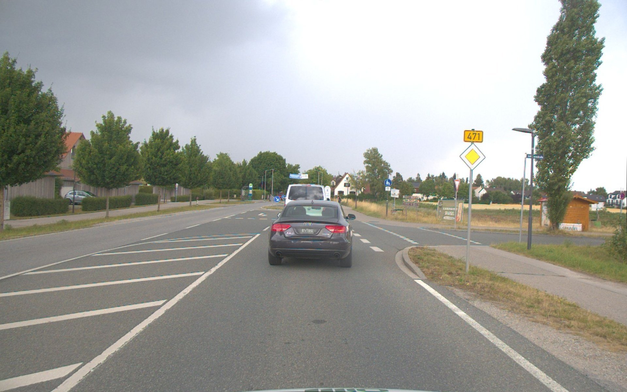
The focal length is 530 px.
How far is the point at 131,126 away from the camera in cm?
3610

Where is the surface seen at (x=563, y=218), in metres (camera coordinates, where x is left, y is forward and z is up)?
(-17.24, 37.11, -1.69)

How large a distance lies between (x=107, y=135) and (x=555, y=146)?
27.8m

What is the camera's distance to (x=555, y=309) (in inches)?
300

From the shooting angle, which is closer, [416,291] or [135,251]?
[416,291]

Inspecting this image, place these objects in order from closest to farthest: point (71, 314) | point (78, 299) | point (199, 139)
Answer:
point (71, 314) < point (78, 299) < point (199, 139)

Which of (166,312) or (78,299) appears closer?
(166,312)

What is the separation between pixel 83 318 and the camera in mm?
6448

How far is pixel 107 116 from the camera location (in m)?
35.6

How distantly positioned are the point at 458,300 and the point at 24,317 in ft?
19.1

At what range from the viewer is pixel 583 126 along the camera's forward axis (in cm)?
3059

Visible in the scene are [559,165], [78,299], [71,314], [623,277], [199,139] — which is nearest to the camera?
[71,314]

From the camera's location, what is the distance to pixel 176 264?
37.2 feet

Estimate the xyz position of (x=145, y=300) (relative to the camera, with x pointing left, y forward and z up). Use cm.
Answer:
(247, 755, -147)

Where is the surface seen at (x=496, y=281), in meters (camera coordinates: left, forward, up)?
(-3.31, 9.83, -1.57)

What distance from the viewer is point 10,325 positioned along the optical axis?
19.7 ft

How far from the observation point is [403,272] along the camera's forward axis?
1069cm

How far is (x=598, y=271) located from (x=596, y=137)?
64.0 ft

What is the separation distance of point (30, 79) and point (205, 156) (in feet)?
118

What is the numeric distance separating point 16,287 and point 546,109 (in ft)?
100

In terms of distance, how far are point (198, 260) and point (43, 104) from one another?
15.8 m

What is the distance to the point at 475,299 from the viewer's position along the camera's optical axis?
806 cm

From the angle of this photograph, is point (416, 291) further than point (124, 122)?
No
